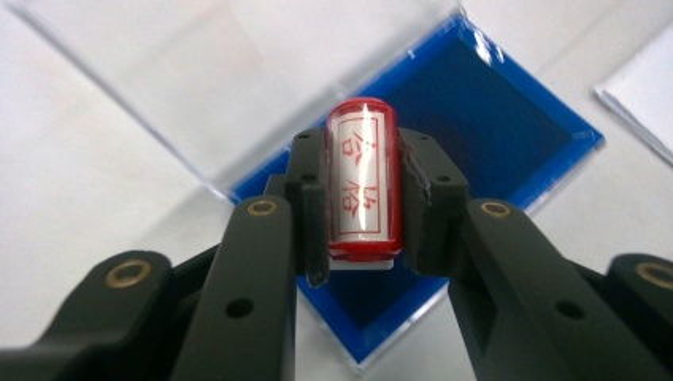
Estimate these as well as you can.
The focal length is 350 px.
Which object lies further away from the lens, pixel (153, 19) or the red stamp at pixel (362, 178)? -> pixel (153, 19)
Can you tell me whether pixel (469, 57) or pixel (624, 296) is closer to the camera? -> pixel (624, 296)
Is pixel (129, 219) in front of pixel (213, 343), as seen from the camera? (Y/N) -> N
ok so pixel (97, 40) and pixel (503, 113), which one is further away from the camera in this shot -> pixel (97, 40)
